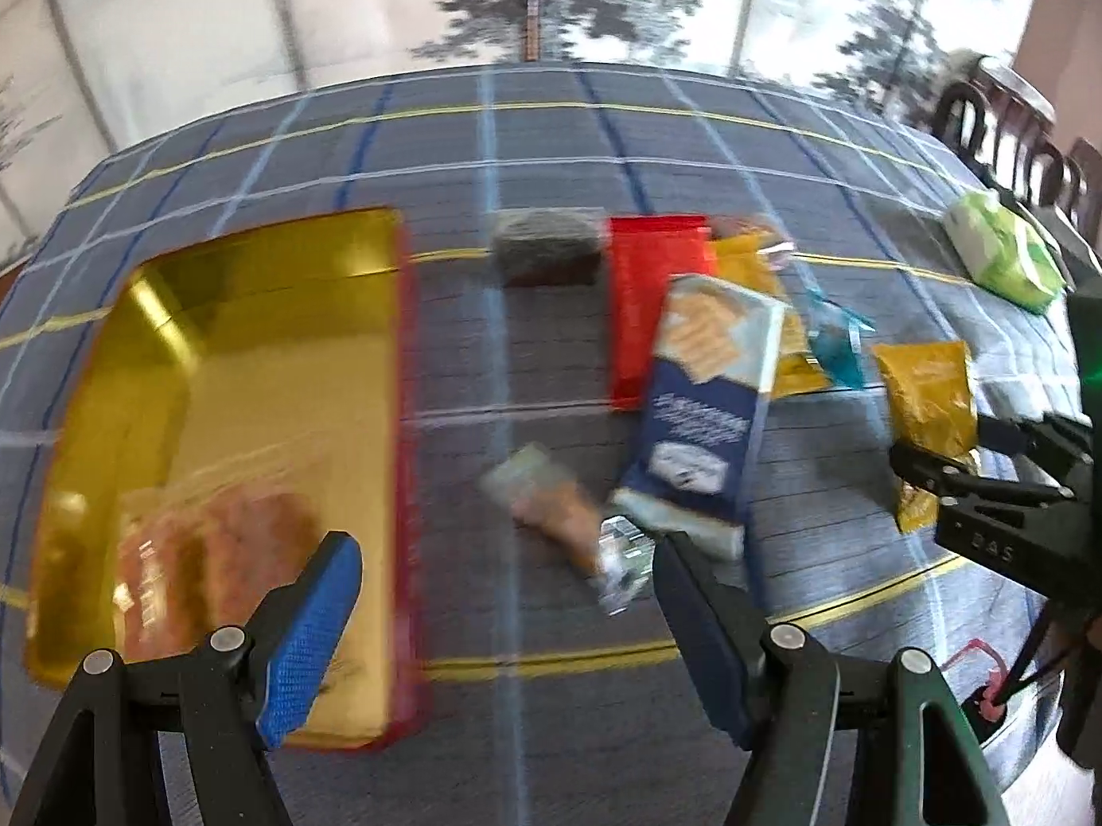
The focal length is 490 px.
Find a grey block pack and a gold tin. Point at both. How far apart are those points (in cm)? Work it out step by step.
Grey block pack: pixel (551, 248), depth: about 24.1 cm
Gold tin: pixel (248, 379), depth: about 23.4 cm
Difference in the image plane: about 17.3 cm
Depth difference = 24.1 - 23.4 = 0.7 cm
Distance = sqrt(difference in the image plane^2 + depth difference^2) = sqrt(17.3^2 + 0.7^2) = 17.3 cm
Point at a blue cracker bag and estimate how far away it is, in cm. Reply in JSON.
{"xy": [710, 411], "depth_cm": 18.9}
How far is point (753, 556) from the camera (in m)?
0.182
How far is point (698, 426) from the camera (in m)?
0.187
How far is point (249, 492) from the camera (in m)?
0.181
